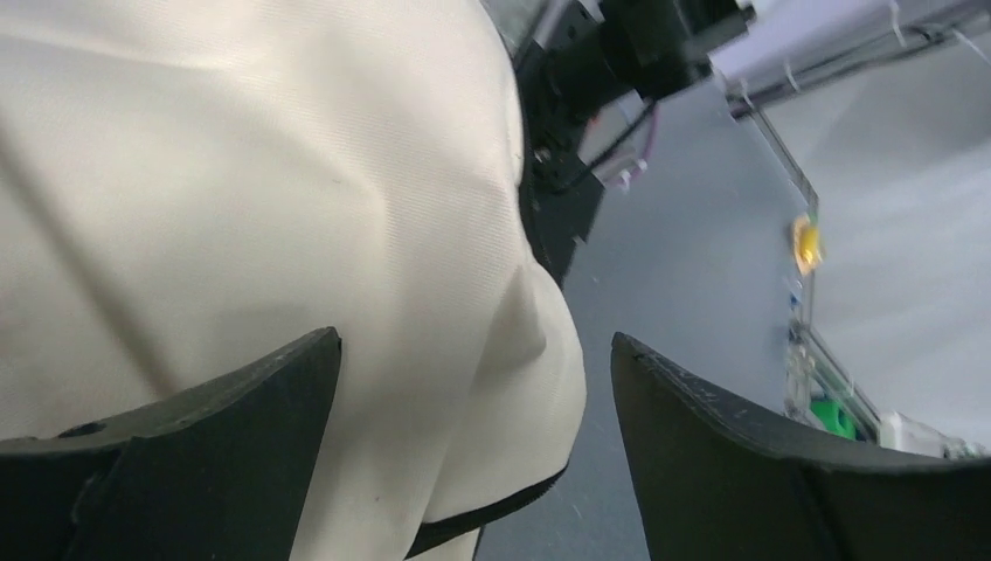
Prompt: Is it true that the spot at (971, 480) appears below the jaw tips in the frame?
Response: yes

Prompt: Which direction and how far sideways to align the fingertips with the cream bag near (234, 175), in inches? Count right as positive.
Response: -2.9

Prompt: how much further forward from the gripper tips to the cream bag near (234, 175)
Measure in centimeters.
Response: 4.1

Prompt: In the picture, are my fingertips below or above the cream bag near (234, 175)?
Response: below

